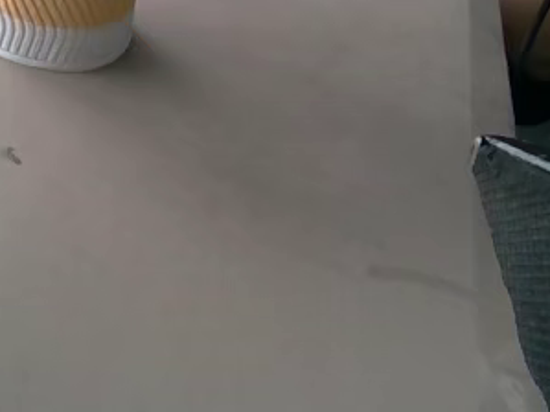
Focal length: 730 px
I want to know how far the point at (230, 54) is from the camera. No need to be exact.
Estimated at 13 inches.
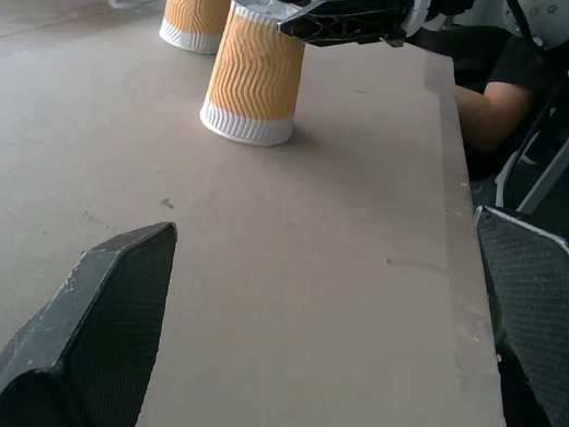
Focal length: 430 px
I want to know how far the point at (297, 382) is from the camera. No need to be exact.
Estimated at 7 inches.
